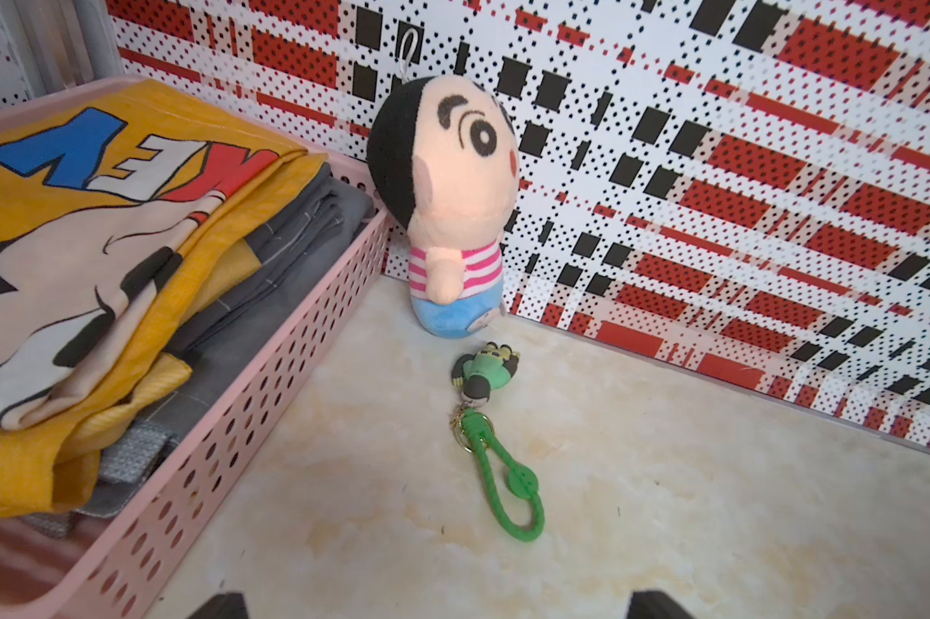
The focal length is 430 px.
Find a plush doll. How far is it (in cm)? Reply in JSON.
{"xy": [444, 148], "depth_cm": 25.7}
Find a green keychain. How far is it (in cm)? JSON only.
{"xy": [482, 372], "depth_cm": 32.7}
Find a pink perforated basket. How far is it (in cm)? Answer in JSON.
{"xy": [16, 571], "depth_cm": 19.8}
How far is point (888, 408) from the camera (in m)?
0.470
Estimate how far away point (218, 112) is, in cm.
33.2
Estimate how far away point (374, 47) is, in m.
0.323
